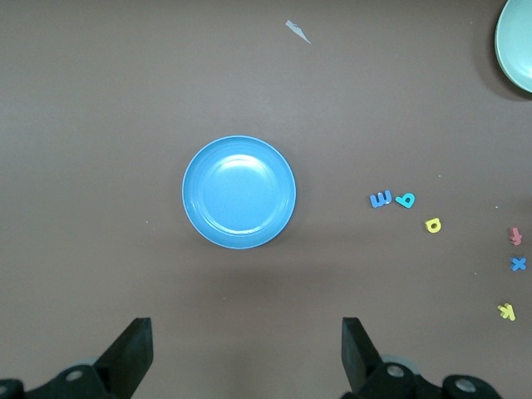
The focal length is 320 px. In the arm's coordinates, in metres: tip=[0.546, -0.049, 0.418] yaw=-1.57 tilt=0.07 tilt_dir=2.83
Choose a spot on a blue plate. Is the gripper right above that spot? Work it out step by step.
Blue plate: at (240, 192)
Where the gripper would land: (268, 202)
Gap right in the picture ≈ -0.048 m
Gap up in the picture ≈ 0.018 m
Picture right, in the arm's axes = (cos(yaw), sin(yaw)) = (cos(-1.57), sin(-1.57)) = (0.001, -1.000)
Picture up, in the arm's axes = (-sin(yaw), cos(yaw)) = (1.000, 0.001)
Move = gap right × picture right + gap up × picture up = -0.048 × (0.001, -1.000) + 0.018 × (1.000, 0.001) = (0.018, 0.048) m
Target = tip + move = (0.546, -0.049) + (0.018, 0.048) = (0.564, -0.001) m
Length of the move = √(0.018² + 0.048²) = 0.051 m
Lined up (within 0.02 m)? 0.051 ≥ 0.02, so no
